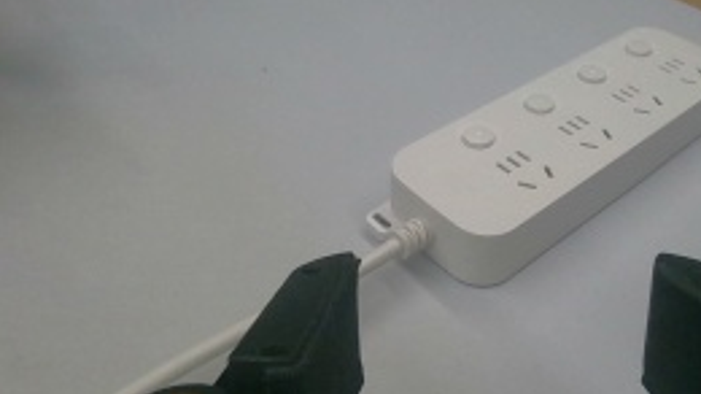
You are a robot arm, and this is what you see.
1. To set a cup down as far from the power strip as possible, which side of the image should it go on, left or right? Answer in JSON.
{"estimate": "left"}
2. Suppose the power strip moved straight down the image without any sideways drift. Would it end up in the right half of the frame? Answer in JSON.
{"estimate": "yes"}
